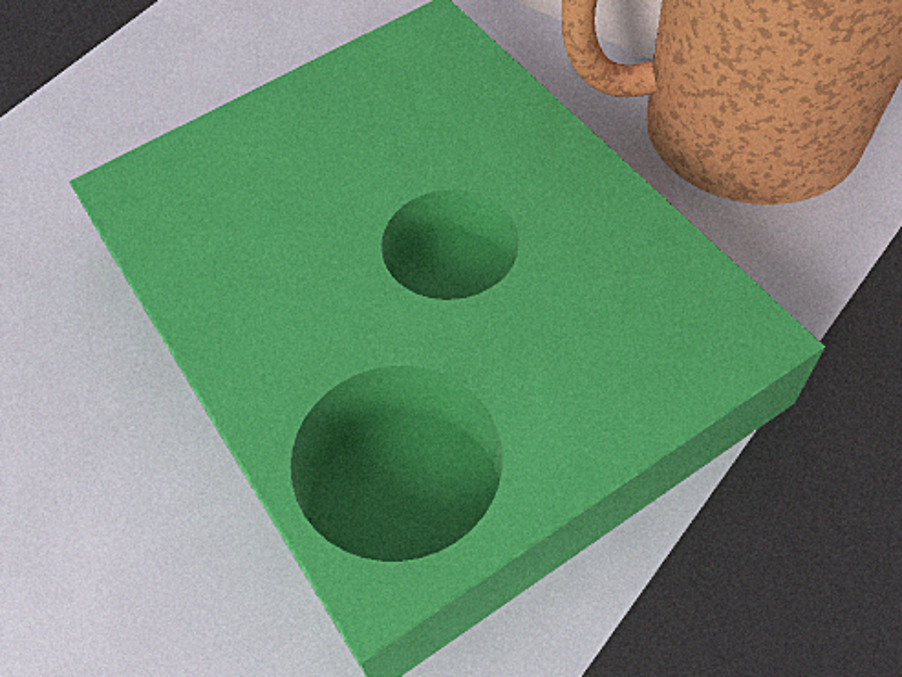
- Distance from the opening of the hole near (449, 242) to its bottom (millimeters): 19
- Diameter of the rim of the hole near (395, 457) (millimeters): 51
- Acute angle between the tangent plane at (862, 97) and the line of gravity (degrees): 2
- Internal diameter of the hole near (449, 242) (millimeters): 38
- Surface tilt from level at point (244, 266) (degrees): 0
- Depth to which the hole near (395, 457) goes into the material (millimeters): 27
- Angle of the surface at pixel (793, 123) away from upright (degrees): 1
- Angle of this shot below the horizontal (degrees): 58
